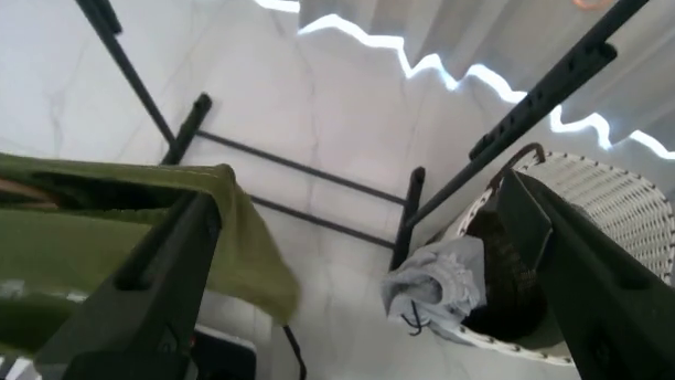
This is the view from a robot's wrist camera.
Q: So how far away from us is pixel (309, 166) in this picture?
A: 109.8 centimeters.
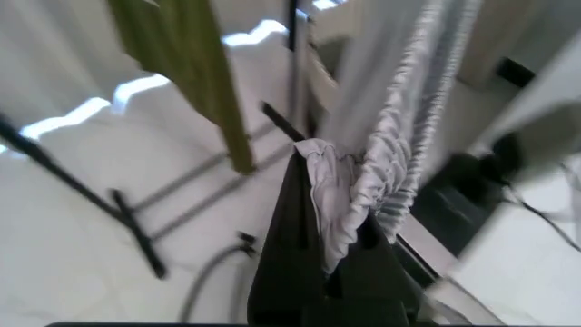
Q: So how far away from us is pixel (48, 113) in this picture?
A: 124.5 centimeters.
